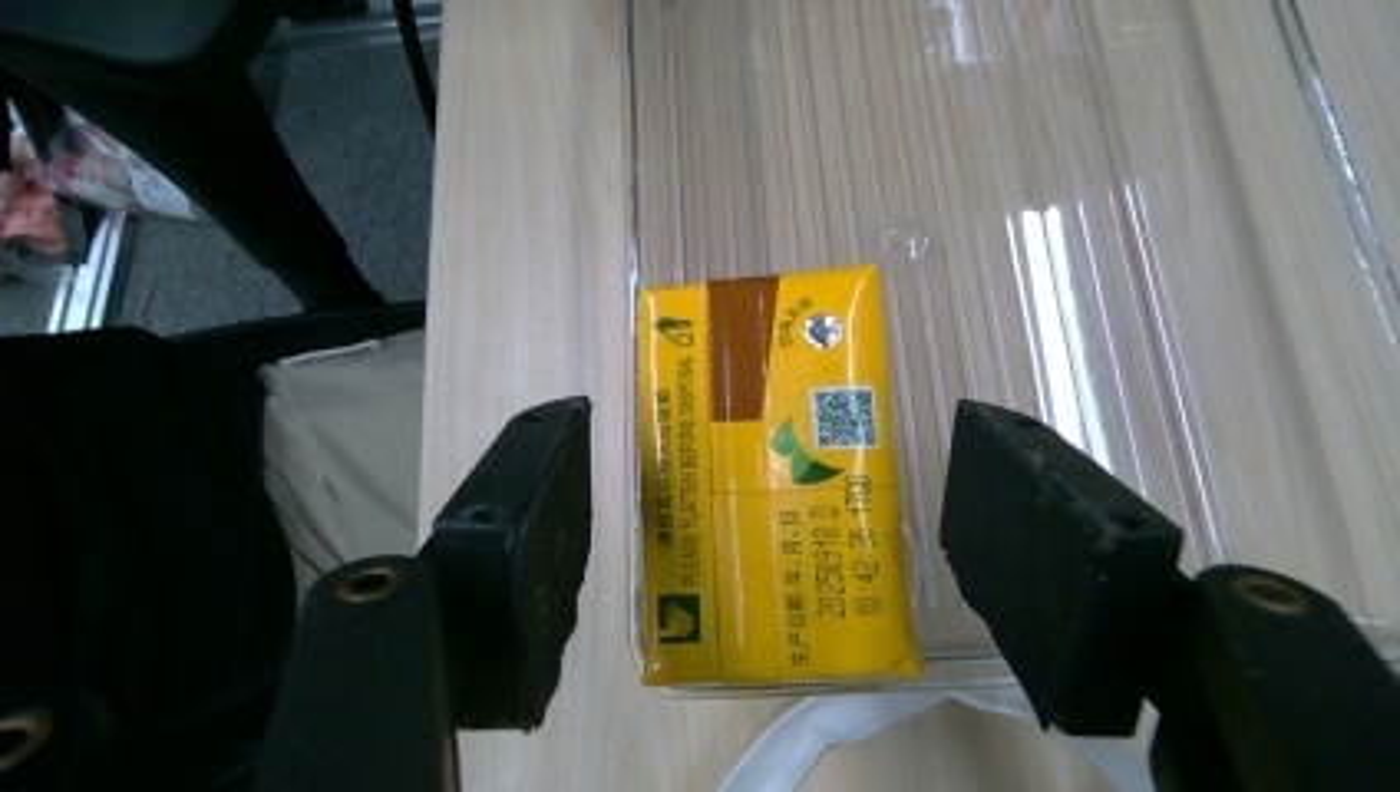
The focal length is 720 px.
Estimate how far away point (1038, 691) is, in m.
0.078
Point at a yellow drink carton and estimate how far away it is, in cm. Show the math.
Location: (767, 480)
Edges: (746, 279), (784, 687)
Span in pixels = √((784 − 746)² + (687 − 279)²) = 410 px
True span ≈ 6.2 cm
Depth = focal length × true span ÷ span in pixels = 720 × 6.2 ÷ 410 = 10.9 cm
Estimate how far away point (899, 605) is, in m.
0.102
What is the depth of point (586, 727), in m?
0.208
